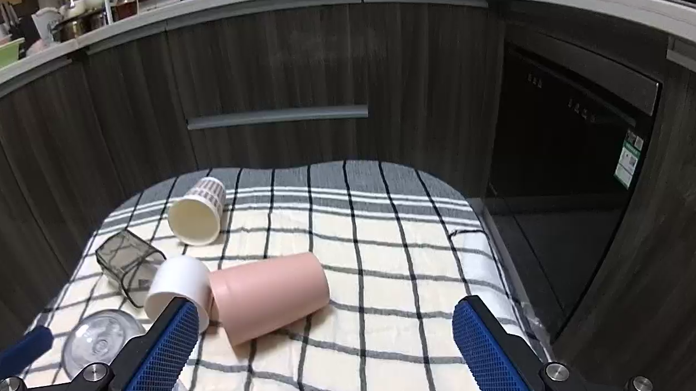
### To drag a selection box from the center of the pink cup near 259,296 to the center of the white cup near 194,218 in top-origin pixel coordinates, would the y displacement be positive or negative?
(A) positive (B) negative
(B)

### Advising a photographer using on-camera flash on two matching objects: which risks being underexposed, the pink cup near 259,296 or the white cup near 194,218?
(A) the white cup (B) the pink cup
(A)

